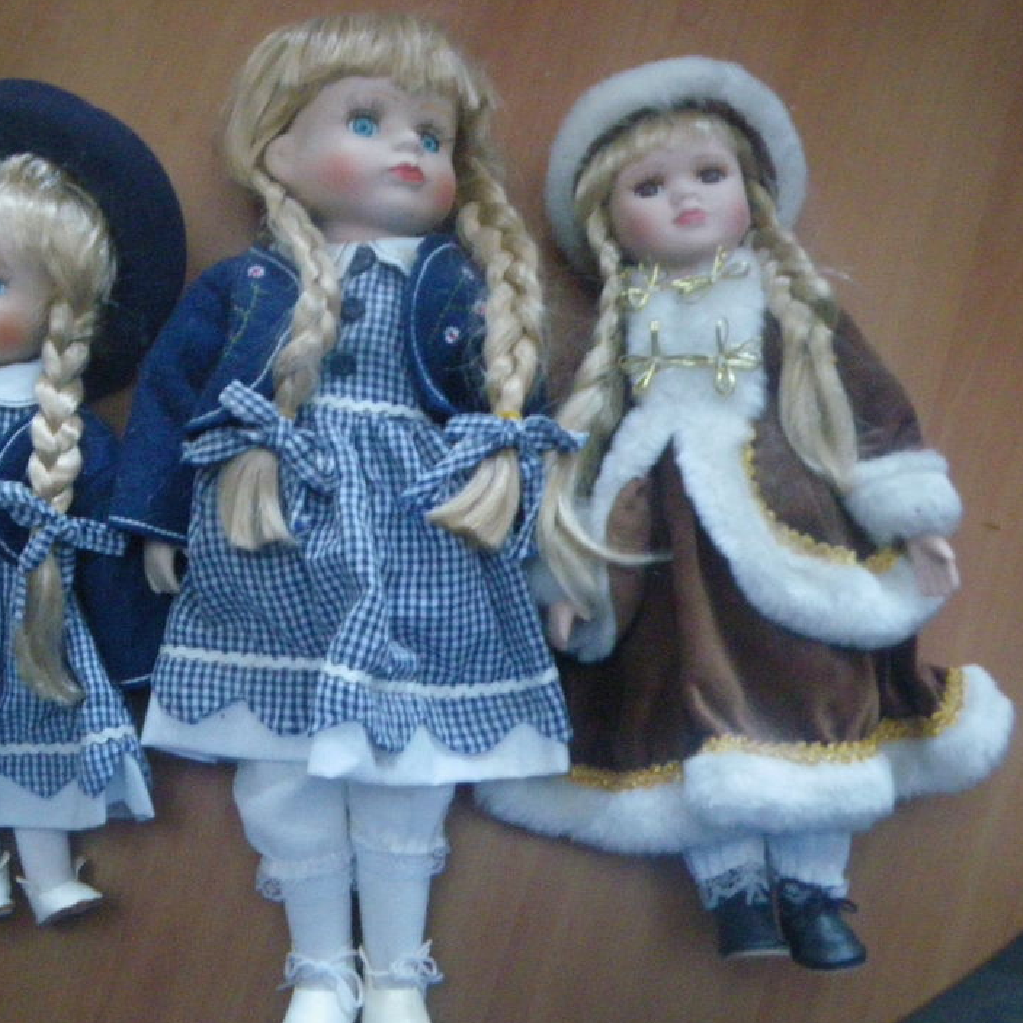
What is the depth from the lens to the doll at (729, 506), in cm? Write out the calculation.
Edge pixels: (804, 149), (717, 943)
Physical size across the line of sight ≈ 31.1 cm
Size in pixels = √((804 - 717)² + (943 - 149)²) = 799 px
Focal length ≈ 1180 px
Distance = focal length · physical size / size in pixels = 1180 · 31.1 / 799 = 45.9 cm
